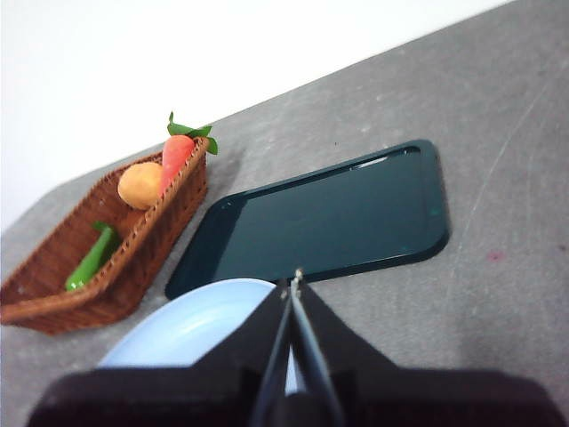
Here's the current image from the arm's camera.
camera view, up or down, to get the fingers pointed at the blue plate located at (191,324)

down

